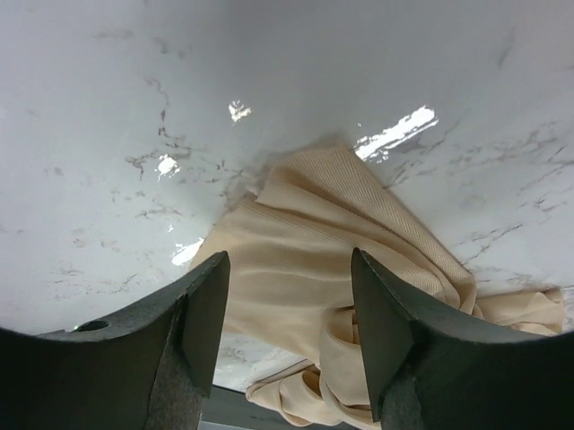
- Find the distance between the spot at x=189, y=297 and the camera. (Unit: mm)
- 94 millimeters
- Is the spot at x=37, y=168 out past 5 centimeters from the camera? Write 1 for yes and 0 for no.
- 1
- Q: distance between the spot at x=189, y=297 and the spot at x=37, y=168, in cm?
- 8.5 centimeters
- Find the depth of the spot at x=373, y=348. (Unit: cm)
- 11.1 centimeters
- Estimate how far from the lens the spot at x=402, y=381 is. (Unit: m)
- 0.082 meters
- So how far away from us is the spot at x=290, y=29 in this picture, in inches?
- 3.7 inches
